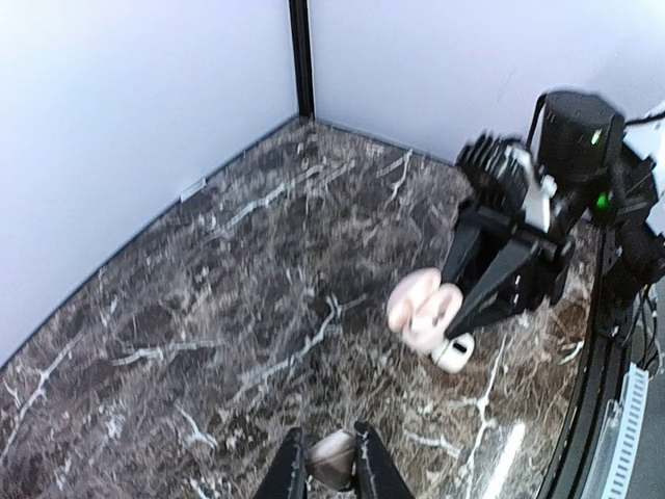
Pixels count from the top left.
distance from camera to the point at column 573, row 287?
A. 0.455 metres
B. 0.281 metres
A
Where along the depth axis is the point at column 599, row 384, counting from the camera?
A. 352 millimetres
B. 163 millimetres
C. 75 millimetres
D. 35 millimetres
A
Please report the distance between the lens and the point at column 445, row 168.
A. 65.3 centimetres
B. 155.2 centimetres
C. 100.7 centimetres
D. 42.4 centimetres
A
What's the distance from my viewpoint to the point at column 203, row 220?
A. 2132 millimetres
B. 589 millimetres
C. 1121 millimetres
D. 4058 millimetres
B
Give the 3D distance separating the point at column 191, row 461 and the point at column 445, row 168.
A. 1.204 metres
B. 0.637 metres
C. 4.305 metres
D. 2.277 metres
B
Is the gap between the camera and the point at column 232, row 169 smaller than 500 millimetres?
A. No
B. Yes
A
